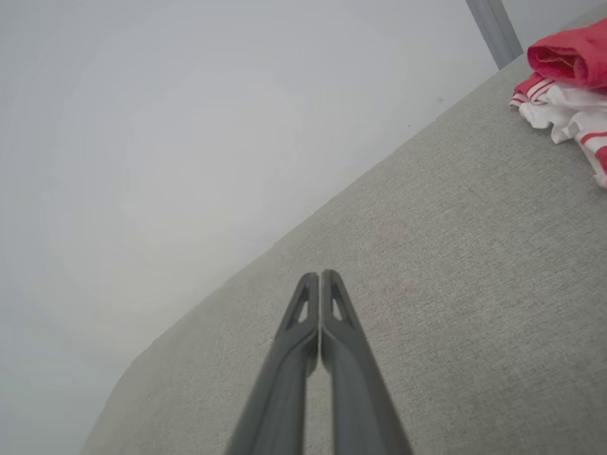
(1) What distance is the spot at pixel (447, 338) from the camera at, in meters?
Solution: 0.190 meters
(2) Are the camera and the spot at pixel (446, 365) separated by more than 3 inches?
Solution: yes
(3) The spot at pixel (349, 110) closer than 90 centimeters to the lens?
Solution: yes
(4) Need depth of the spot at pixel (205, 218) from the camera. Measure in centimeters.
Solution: 67.2 centimeters
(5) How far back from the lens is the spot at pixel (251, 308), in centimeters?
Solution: 38.1 centimeters
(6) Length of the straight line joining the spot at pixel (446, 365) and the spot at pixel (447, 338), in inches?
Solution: 0.6 inches
